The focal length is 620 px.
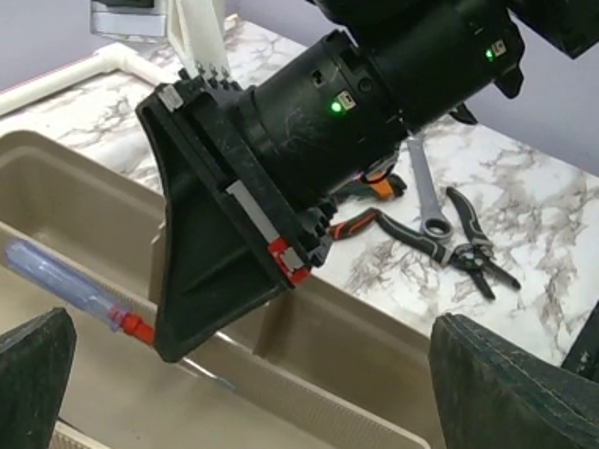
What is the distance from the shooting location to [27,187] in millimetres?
527

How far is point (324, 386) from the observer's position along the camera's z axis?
0.498m

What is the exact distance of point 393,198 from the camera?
2.404ft

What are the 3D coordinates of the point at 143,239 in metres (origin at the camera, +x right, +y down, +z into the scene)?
(-0.129, 0.013, 0.507)

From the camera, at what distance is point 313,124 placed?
244 mm

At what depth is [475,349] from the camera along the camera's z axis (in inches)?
4.62

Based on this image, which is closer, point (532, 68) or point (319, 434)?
point (319, 434)

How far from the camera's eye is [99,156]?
734 mm

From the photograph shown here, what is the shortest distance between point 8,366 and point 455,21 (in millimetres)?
190

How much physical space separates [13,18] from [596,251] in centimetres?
74.1

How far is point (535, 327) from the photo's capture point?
605 millimetres

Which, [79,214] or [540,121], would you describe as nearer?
[79,214]

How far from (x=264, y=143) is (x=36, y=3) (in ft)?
2.131

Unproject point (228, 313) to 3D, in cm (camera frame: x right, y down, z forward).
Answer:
(-3.3, 4.1, 28.1)

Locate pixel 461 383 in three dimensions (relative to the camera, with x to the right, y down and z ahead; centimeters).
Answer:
(3.3, 3.3, 12.5)

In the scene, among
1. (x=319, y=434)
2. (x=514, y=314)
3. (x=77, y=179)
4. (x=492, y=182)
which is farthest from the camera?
(x=492, y=182)

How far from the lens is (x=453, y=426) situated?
0.426 feet

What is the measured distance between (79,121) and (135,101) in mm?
85

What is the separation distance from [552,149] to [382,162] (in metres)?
0.675

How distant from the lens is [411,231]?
26.66 inches

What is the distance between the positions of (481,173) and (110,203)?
48.4 cm

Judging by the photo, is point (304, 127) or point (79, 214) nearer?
point (304, 127)

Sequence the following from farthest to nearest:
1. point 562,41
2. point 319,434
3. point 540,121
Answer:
1. point 540,121
2. point 319,434
3. point 562,41
